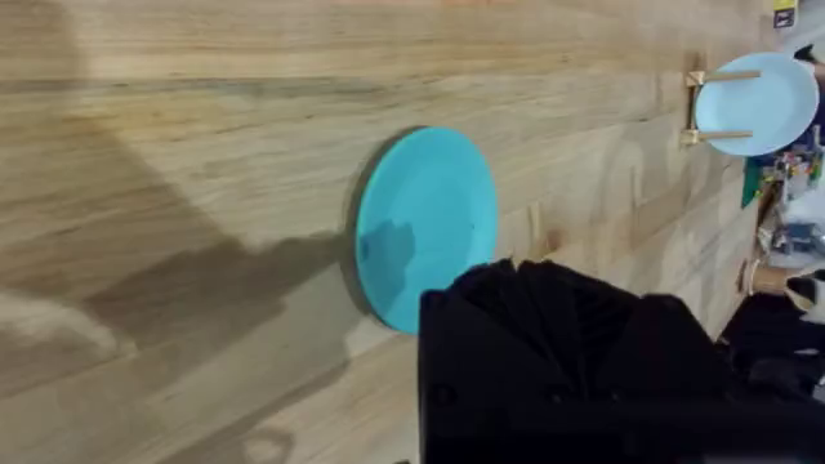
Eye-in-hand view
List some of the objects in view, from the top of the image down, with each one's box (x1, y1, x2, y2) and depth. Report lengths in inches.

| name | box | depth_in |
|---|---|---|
| white plate | [695, 53, 819, 156] | 20.9 |
| turquoise plate | [354, 128, 498, 334] | 10.2 |

